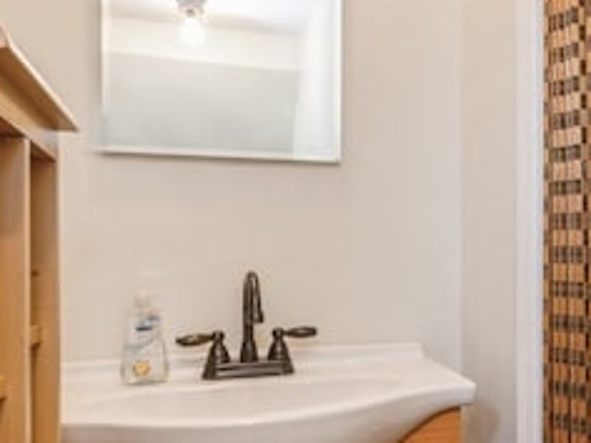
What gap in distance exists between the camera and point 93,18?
1.66 meters

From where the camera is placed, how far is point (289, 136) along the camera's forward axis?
5.47 ft

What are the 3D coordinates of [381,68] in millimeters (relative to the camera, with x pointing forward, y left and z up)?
(1718, -194, 328)

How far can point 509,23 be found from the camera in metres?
1.42

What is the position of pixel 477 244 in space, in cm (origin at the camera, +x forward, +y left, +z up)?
(158, -38, -5)

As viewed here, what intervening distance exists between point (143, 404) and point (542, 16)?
0.96 meters

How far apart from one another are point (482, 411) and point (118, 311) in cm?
73

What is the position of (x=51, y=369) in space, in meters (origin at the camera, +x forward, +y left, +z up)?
(1.16, 0.32, -0.21)

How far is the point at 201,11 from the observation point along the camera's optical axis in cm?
166

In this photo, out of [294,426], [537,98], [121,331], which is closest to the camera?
[294,426]

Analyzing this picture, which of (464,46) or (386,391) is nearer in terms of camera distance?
(386,391)

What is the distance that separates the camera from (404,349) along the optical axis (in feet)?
5.44

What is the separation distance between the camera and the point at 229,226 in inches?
65.0

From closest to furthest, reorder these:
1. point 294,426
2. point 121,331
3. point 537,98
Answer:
point 294,426, point 537,98, point 121,331

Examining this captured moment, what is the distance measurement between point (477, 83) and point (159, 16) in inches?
24.8

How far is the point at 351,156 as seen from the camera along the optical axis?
1691 mm

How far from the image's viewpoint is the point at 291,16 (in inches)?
66.3

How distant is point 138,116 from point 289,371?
1.87 feet

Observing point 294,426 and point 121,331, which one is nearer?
point 294,426

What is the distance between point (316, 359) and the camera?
163cm

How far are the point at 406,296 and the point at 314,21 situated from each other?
23.8 inches

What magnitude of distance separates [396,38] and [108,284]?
778 millimetres

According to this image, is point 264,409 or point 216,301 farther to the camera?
point 216,301
